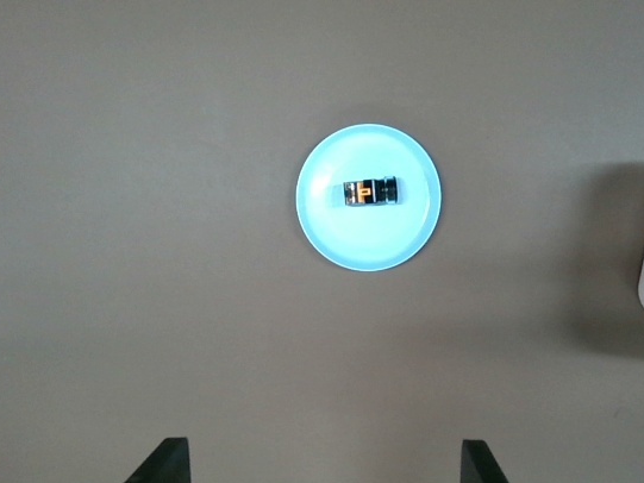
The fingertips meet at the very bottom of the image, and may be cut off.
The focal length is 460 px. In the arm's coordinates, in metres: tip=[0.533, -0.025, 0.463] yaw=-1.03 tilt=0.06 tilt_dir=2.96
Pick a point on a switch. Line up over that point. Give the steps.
Switch: pixel (369, 192)
Going straight down, the gripper lands at: (361, 290)
Error right in the picture ≈ 0.013 m
Error up in the picture ≈ 0.127 m
Picture right, in the arm's axes = (cos(yaw), sin(yaw)) = (cos(-1.03), sin(-1.03)) = (0.515, -0.857)
Picture up, in the arm's axes = (-sin(yaw), cos(yaw)) = (0.857, 0.515)
Move = error right × picture right + error up × picture up = 0.013 × (0.515, -0.857) + 0.127 × (0.857, 0.515) = (0.116, 0.054) m
New position = tip + move = (0.533, -0.025) + (0.116, 0.054) = (0.649, 0.029) m
Distance to move = √(0.116² + 0.054²) = 0.128 m
Lined up already (within 0.02 m)? 0.128 ≥ 0.02, so no
